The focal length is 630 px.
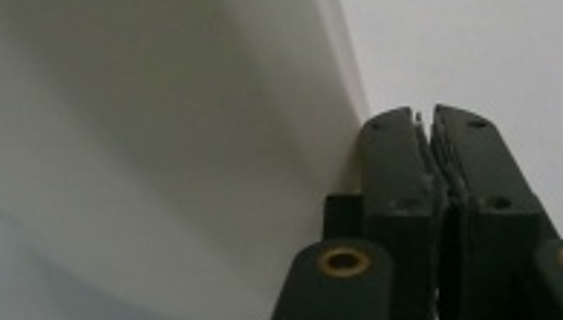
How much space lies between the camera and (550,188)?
13.1cm

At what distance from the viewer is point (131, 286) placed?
142 mm

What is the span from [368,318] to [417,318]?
18mm

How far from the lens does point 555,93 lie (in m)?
0.140

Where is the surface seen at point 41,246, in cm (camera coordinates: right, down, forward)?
(-5.4, 1.9, 15.3)

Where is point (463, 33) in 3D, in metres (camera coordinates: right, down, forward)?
(0.046, -0.032, 0.153)

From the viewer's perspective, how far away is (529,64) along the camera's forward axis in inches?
5.70

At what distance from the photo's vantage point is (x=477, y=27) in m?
0.153

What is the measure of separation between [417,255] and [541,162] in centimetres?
7.2

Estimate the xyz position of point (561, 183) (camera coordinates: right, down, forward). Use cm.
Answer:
(6.1, 0.5, 13.0)

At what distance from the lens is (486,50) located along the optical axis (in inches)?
5.89

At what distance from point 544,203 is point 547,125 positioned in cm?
1.9

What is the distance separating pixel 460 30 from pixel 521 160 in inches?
1.54

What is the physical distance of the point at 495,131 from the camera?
9.2 centimetres

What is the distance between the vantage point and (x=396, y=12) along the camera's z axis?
6.34 inches

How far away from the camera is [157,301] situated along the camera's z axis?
0.137 metres
